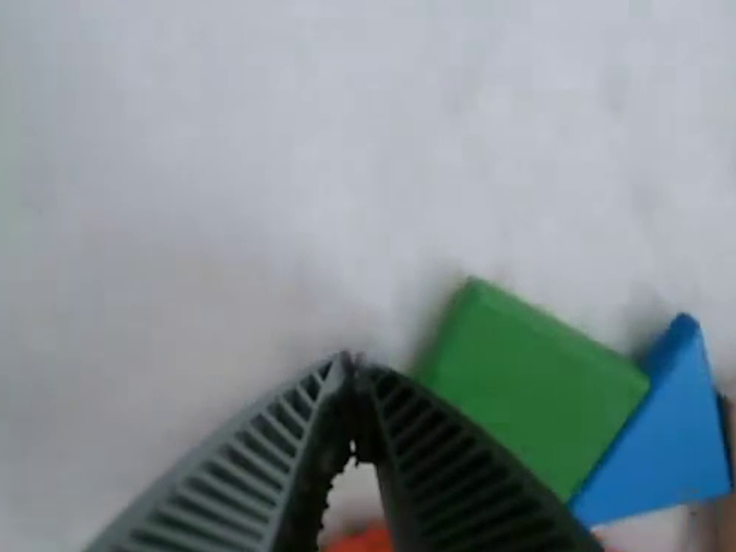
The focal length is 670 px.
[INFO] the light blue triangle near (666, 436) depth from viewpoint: 0.118 meters
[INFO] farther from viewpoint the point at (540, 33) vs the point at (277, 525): the point at (540, 33)
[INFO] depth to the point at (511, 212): 0.117 meters
